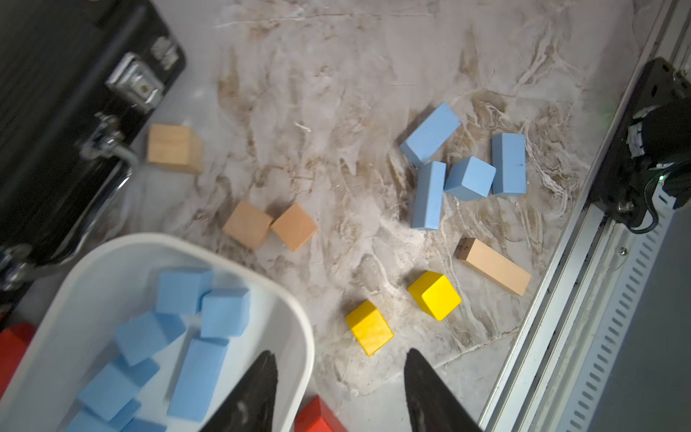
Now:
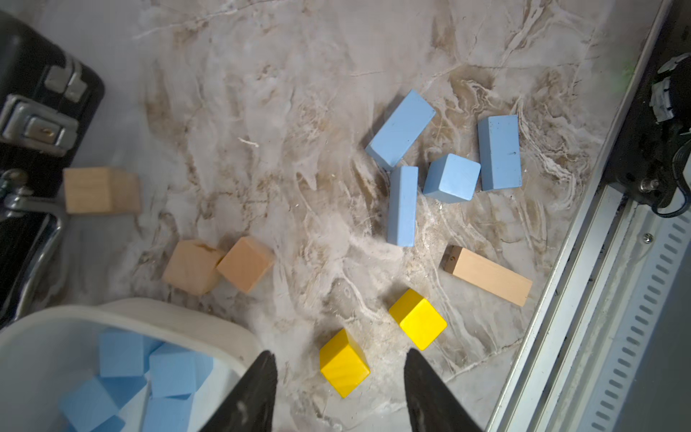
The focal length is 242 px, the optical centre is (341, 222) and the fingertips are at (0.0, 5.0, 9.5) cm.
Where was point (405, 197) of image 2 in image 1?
[433, 187]
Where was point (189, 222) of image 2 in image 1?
[243, 188]
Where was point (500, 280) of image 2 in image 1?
[505, 271]
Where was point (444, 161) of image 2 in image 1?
[467, 161]
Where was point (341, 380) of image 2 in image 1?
[366, 341]
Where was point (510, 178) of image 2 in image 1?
[517, 185]
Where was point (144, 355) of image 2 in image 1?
[198, 297]
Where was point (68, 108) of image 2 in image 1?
[160, 73]
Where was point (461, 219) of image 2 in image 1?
[474, 216]
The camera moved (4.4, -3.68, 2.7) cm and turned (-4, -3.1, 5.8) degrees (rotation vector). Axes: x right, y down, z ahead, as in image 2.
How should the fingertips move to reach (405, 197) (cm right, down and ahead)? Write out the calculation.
Match in image 1: (433, 187)
Lens distortion: small
Corrected for the turn = (433, 187) rotated by (4, 3.1, -5.8) degrees = (445, 158)
Parallax in x = 445 - 405 = 40 px
Pixels from centre = 445 - 341 = 104 px
Depth = (focal length * move right - pixels from centre * move ahead) / parallax = (242 * 4.4 - 104 * 2.7) / 40 = (1064.8 - 280.8) / 40 = 784 / 40 = 19.6 cm
Right of the camera = (x - centre x) * depth / focal length = (405 - 341) * 19.6 / 242 = 5.2 cm
Down from the camera = (y - centre y) * depth / focal length = (197 - 222) * 19.6 / 242 = -2.0 cm
From the fingertips = (right, down, depth) - fingertips = (5.2, -2.0, 19.6) - (0.0, 5.0, 9.5) = (5.2, -7.0, 10.1) cm
Would the fingertips close on that exact spot? no
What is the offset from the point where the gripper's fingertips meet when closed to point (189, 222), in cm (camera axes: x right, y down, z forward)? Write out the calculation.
Match in image 1: (243, 188)
Lens distortion: small
Corrected for the turn = (243, 188) rotated by (4, 3.1, -5.8) degrees = (253, 181)
Parallax in x = 253 - 189 = 64 px
Pixels from centre = 253 - 341 = -88 px
Depth = (focal length * move right - pixels from centre * move ahead) / parallax = (242 * 4.4 - (-88) * 2.7) / 64 = (1064.8 - (-237.6)) / 64 = 1302.4 / 64 = 20.4 cm
Right of the camera = (x - centre x) * depth / focal length = (189 - 341) * 20.4 / 242 = -12.8 cm
Down from the camera = (y - centre y) * depth / focal length = (222 - 222) * 20.4 / 242 = 0.0 cm
From the fingertips = (right, down, depth) - fingertips = (-12.8, 0.0, 20.4) - (0.0, 5.0, 9.5) = (-12.8, -5.0, 10.9) cm
Would the fingertips close on that exact spot? no
